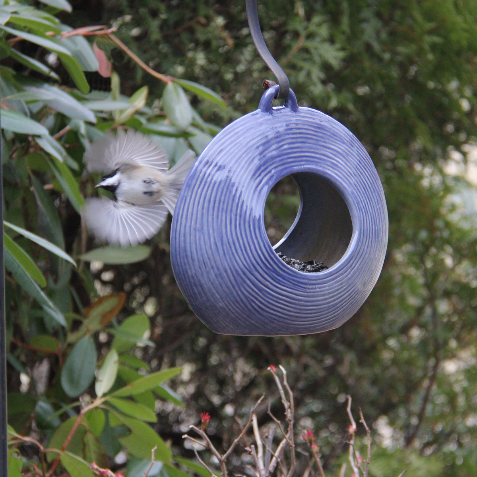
Depth estimate for the green leaf near [31, 287], please. Answer in a sentence.

Relative to the camera, the green leaf near [31, 287] sits at a depth of 33.7in.

